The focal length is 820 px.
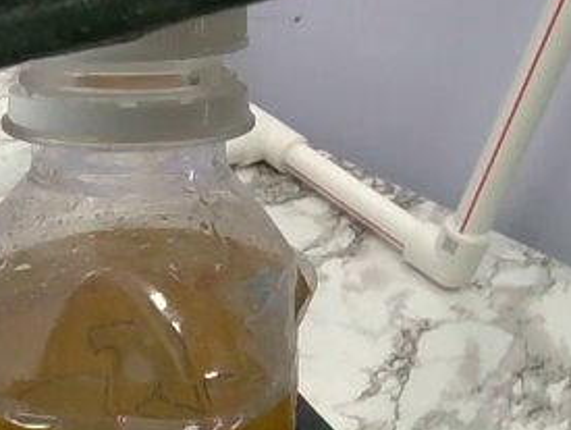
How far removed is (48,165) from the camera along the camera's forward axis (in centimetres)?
9.8

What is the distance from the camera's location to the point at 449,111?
0.723 meters

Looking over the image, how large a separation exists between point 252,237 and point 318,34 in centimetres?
66.5

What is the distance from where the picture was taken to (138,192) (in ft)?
0.320

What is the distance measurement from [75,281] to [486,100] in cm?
64.9

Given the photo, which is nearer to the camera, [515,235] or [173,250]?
[173,250]

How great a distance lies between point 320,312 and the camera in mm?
553

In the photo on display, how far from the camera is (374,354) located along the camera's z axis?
532mm

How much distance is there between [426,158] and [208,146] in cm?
66.2

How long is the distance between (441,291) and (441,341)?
0.187 ft

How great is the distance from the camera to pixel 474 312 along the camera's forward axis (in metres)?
0.595

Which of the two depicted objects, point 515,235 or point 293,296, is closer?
point 293,296

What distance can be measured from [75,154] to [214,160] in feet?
0.060

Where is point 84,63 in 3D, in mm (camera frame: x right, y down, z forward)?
(-23, -17, 92)

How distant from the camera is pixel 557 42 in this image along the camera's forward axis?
508 mm

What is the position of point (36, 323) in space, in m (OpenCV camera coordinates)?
(-0.028, 0.012, 0.090)

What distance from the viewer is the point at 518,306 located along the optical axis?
61.5cm

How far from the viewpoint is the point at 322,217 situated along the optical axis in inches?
25.77

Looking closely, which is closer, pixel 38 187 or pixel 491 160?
pixel 38 187

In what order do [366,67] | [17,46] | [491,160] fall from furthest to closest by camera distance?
[366,67]
[491,160]
[17,46]

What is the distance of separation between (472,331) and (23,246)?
514mm

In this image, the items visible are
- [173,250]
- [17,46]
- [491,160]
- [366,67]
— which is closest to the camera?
[17,46]

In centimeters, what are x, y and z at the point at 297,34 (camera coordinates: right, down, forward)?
(0.8, -16.0, 75.8)
